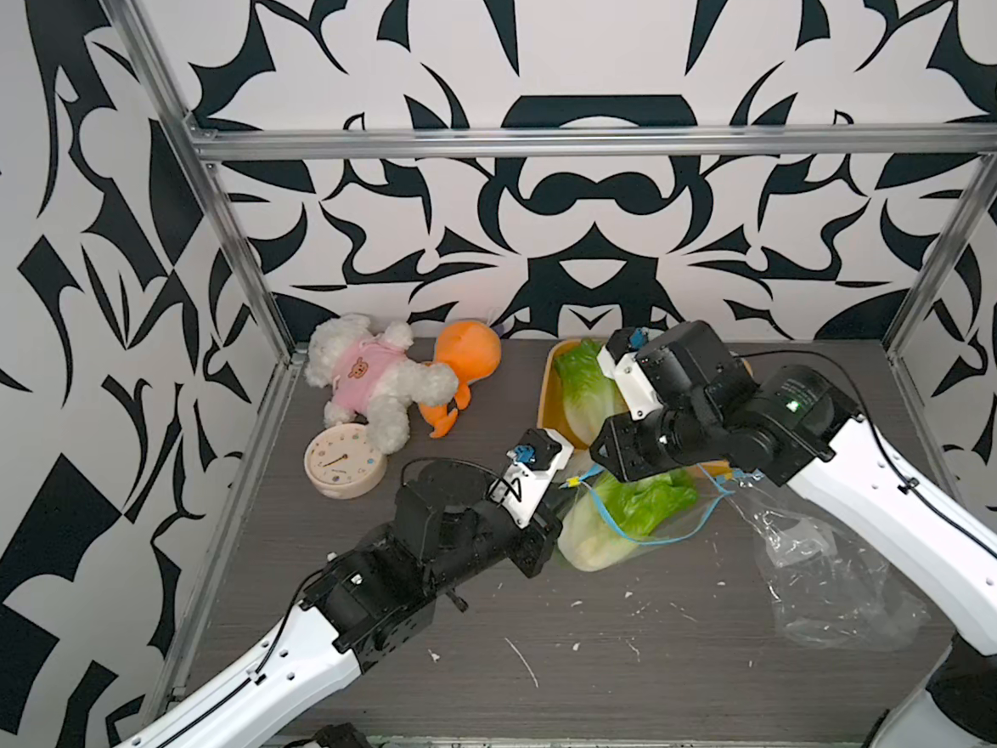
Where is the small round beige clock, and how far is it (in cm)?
(341, 461), 102.0 cm
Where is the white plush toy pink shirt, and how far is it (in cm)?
(368, 375), 106.8 cm
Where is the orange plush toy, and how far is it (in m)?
(471, 349), 1.119 m
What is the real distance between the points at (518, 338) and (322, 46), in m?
0.580
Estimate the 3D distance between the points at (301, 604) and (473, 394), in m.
0.654
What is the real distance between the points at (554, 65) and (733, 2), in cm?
24.2
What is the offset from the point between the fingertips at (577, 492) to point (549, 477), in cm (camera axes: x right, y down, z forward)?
-2.9, -2.7, -10.2
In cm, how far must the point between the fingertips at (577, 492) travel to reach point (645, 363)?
21.6
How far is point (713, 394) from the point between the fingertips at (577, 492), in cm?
23.8
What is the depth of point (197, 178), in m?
0.974
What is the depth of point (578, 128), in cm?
94.2
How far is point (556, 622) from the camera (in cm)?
89.6
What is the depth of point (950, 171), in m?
1.015
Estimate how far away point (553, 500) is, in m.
0.637
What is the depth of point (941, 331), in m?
1.150
